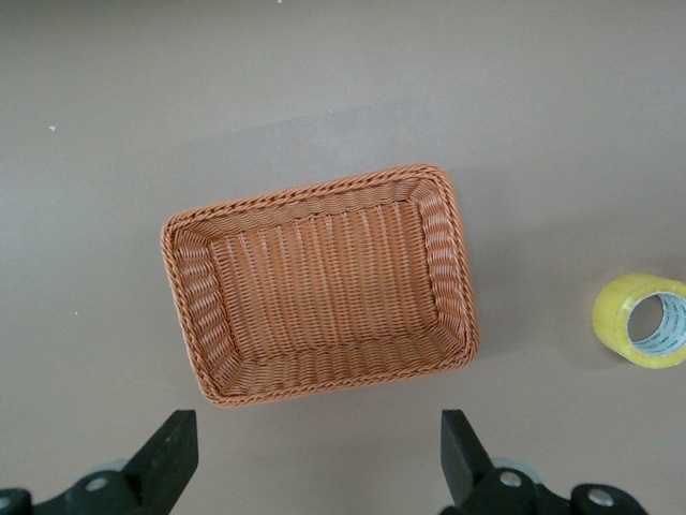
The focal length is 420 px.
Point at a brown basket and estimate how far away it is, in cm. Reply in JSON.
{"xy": [325, 287], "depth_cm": 54.0}
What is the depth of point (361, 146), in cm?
51.8
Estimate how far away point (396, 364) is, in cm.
50.6
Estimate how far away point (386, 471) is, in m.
0.580
